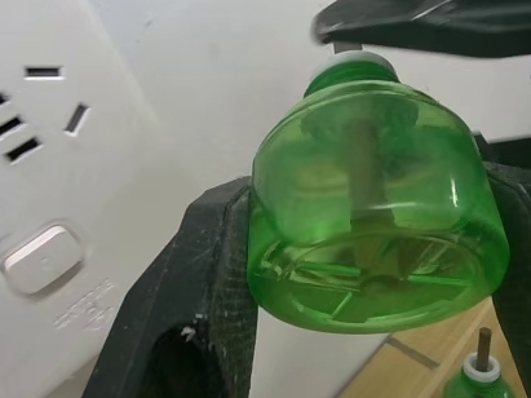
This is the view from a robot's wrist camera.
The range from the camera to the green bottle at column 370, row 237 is 7.4 centimeters.
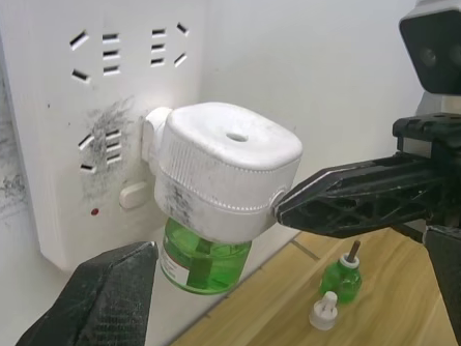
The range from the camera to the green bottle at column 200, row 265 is 17.6 centimeters.
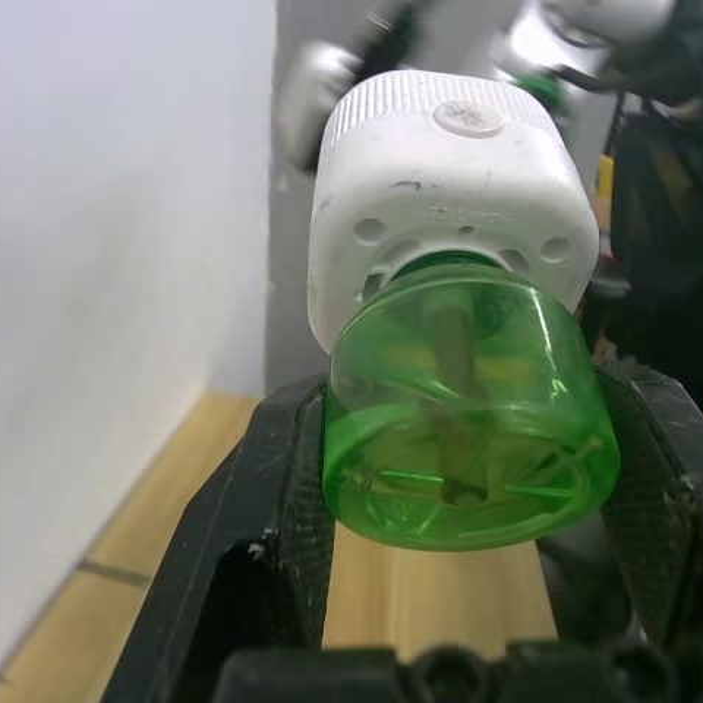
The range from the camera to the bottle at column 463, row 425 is 7.5 centimeters.
